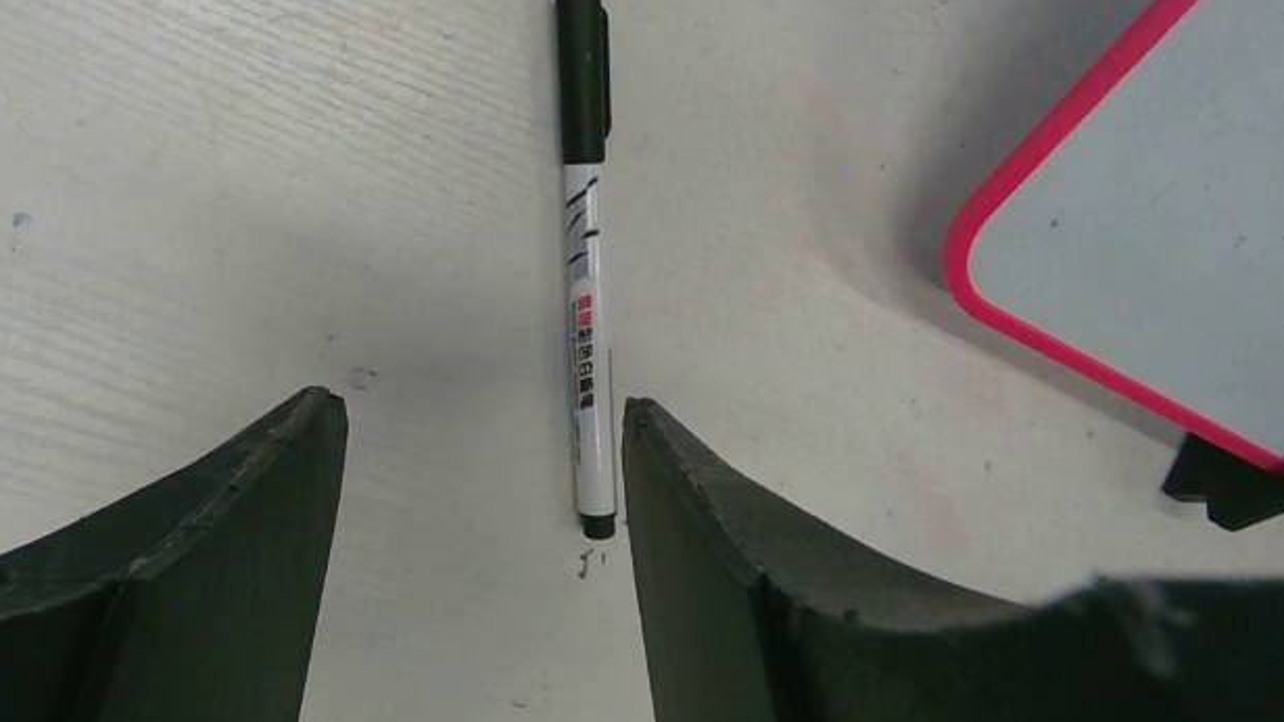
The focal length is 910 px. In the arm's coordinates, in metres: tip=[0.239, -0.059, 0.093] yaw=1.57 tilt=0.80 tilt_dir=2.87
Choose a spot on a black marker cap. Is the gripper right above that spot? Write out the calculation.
Black marker cap: pixel (583, 67)
Spot straight below the gripper: (403, 338)
Gap right in the picture ~ 0.044 m
Gap up in the picture ~ 0.067 m
Picture right, in the arm's axes = (cos(yaw), sin(yaw)) = (cos(1.57), sin(1.57)) = (0.001, 1.000)
Picture up, in the arm's axes = (-sin(yaw), cos(yaw)) = (-1.000, 0.001)
Move = gap right * picture right + gap up * picture up = 0.044 * (0.001, 1.000) + 0.067 * (-1.000, 0.001) = (-0.067, 0.044) m
New position = tip + move = (0.239, -0.059) + (-0.067, 0.044) = (0.172, -0.015) m
Length of the move = sqrt((-0.067)**2 + 0.044**2) = 0.080 m
Lined up (within 0.02 m)? 0.080 >= 0.02, so no
